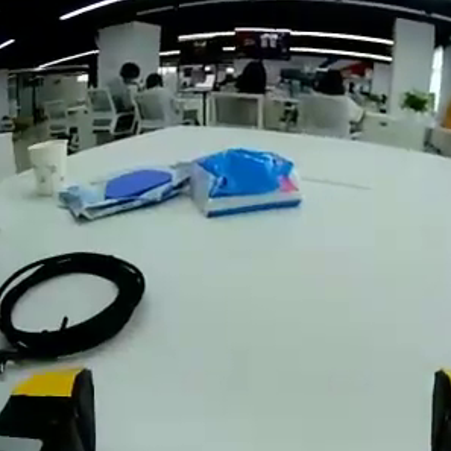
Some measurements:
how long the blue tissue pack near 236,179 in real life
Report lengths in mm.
149mm
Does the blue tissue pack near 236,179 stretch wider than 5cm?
yes
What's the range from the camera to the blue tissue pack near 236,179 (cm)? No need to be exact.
41cm
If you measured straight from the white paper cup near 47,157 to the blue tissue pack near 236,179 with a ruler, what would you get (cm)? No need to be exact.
32cm
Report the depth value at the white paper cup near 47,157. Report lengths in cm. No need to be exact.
44cm
